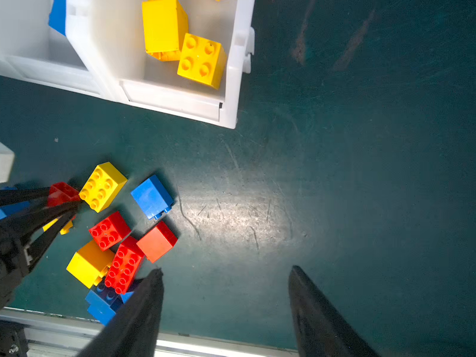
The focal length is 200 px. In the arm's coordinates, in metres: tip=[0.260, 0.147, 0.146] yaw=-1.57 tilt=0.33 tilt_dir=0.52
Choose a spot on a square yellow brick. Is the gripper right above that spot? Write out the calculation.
Square yellow brick: at (88, 267)
Spot straight below the gripper: (240, 196)
Error right in the picture ≈ -0.183 m
Error up in the picture ≈ -0.085 m
Picture right, in the arm's axes = (cos(yaw), sin(yaw)) = (cos(-1.57), sin(-1.57)) = (0.001, -1.000)
Picture up, in the arm's axes = (-sin(yaw), cos(yaw)) = (1.000, 0.001)
Move = error right * picture right + error up * picture up = -0.183 * (0.001, -1.000) + (-0.085) * (1.000, 0.001) = (-0.085, 0.183) m
Target = tip + move = (0.260, 0.147) + (-0.085, 0.183) = (0.175, 0.330) m
Distance to move = sqrt((-0.085)^2 + 0.183^2) = 0.202 m
Lined up (within 0.02 m)? 0.202 >= 0.02, so no
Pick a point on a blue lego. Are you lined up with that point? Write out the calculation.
Blue lego: at (151, 196)
Spot straight below the gripper: (240, 196)
Error right in the picture ≈ -0.102 m
Error up in the picture ≈ -0.001 m
Picture right, in the arm's axes = (cos(yaw), sin(yaw)) = (cos(-1.57), sin(-1.57)) = (0.001, -1.000)
Picture up, in the arm's axes = (-sin(yaw), cos(yaw)) = (1.000, 0.001)
Move = error right * picture right + error up * picture up = -0.102 * (0.001, -1.000) + (-0.001) * (1.000, 0.001) = (-0.001, 0.102) m
Target = tip + move = (0.260, 0.147) + (-0.001, 0.102) = (0.259, 0.249) m
Distance to move = sqrt((-0.001)^2 + 0.102^2) = 0.102 m
Lined up (within 0.02 m)? 0.102 >= 0.02, so no
